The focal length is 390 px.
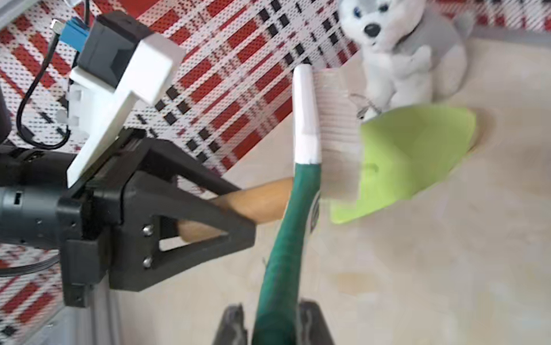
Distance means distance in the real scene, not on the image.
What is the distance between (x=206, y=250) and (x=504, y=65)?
0.517 m

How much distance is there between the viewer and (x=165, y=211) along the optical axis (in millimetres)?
227

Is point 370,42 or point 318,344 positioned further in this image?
point 370,42

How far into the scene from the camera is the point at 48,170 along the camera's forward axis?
0.233 meters

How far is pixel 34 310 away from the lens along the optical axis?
74.7cm

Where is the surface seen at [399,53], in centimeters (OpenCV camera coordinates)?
(16.8, -15.2, 51.1)

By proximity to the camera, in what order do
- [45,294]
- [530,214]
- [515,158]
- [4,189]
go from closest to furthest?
1. [4,189]
2. [530,214]
3. [515,158]
4. [45,294]

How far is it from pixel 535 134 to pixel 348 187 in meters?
0.404

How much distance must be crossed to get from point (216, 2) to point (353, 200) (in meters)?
0.598

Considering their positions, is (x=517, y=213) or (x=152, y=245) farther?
(x=517, y=213)

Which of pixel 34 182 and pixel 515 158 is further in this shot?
pixel 515 158

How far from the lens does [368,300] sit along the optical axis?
0.443m

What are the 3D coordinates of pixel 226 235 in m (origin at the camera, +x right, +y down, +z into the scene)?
(-0.030, 0.035, 0.248)

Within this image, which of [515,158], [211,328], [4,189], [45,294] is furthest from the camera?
[45,294]

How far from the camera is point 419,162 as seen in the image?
24.0cm

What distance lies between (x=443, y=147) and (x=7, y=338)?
83.0 cm

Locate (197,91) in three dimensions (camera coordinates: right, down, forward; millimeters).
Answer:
(-148, -147, 719)

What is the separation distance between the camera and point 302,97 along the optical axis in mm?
181

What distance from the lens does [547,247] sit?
15.03 inches

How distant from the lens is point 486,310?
377 mm

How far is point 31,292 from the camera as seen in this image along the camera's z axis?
730 mm

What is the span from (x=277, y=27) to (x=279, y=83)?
0.353 feet

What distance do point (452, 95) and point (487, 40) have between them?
12.4 cm
